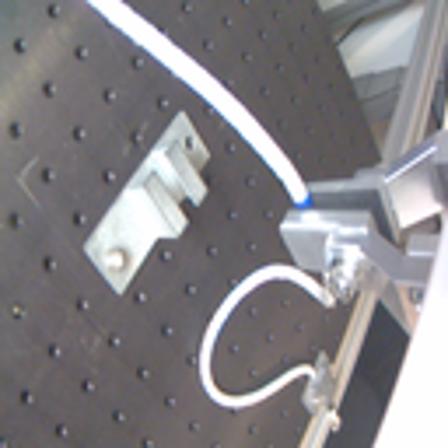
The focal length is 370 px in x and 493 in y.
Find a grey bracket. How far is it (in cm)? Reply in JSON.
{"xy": [148, 211], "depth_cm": 19.6}
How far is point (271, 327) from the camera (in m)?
0.273
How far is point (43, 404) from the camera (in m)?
0.173
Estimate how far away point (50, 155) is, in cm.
17.8
